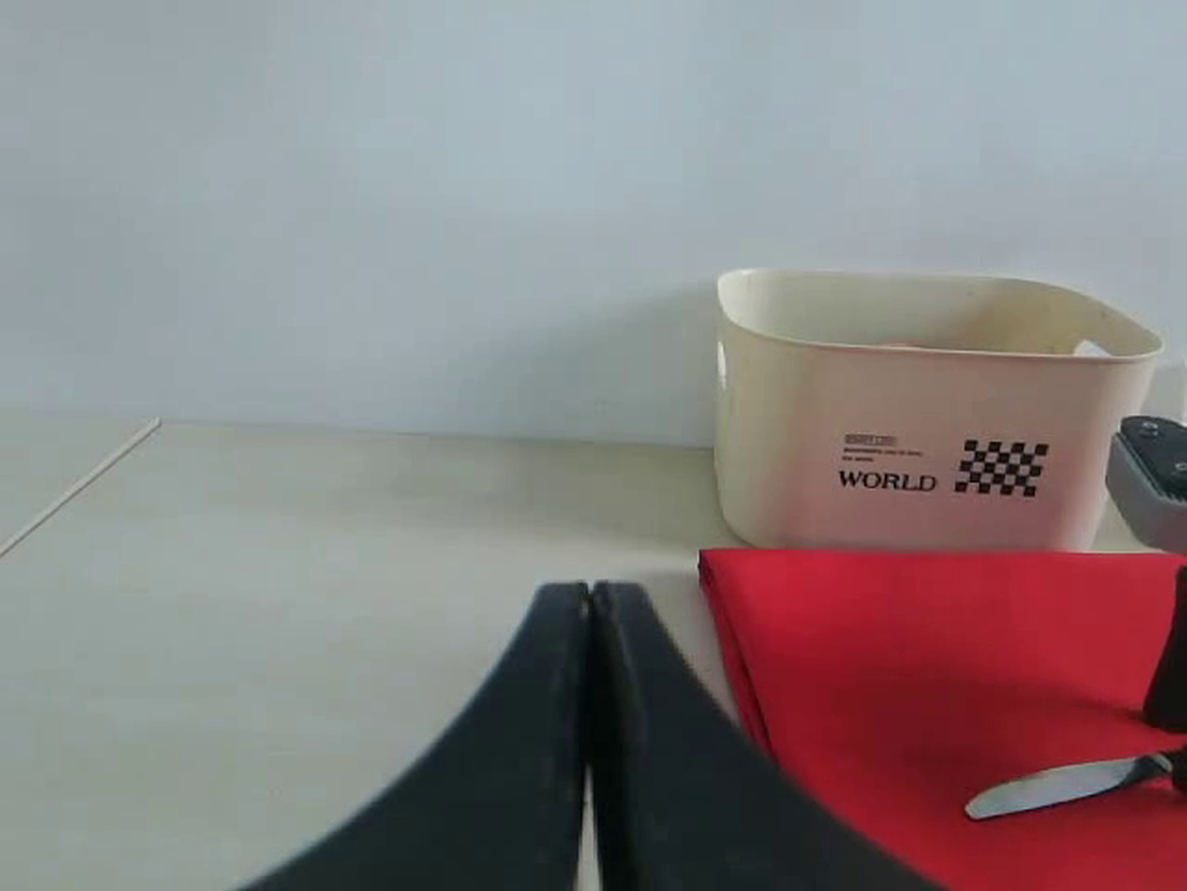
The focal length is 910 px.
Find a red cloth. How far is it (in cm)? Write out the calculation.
Pixel: (909, 682)
Opposite edges: (742, 720), (1139, 720)
Span in the image = 1139 − 742 = 397 px
Actual span ≈ 17.7 cm
Distance from the camera = focal length × actual span / span in the image = 910 × 17.7 / 397 = 40.6 cm
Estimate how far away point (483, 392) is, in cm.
68.7
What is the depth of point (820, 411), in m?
0.512
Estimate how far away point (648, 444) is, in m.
0.693
